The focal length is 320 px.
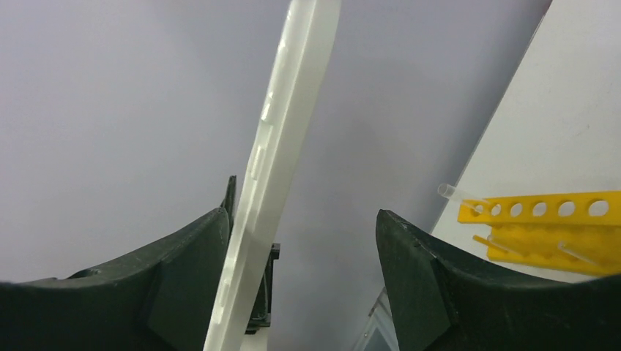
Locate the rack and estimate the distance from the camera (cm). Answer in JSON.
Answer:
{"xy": [541, 211], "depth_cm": 40.1}

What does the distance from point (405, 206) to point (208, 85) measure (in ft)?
1.613

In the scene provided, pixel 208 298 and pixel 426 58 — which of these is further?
pixel 426 58

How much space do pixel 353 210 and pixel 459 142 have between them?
286 mm

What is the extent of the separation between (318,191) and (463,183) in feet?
0.993

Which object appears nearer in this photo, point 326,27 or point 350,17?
point 326,27

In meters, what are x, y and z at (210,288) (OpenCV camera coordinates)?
(-0.037, 0.043, 0.121)

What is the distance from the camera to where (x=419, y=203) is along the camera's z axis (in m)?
0.732

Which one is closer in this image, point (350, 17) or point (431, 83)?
point (350, 17)

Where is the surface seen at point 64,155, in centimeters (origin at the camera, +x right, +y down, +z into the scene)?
(-43.9, -3.5, 56.4)

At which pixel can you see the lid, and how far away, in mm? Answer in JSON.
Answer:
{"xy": [293, 94], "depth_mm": 130}

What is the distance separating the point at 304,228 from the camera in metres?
0.690

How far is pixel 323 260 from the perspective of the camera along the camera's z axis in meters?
0.717

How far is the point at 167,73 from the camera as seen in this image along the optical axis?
1.863 ft

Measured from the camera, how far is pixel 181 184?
61.7 centimetres

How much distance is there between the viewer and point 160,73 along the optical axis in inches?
22.27

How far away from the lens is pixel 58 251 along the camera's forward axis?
1.972 feet

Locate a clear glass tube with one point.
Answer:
[453, 193]

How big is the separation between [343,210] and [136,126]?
1.454 ft

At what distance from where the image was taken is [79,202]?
0.588m
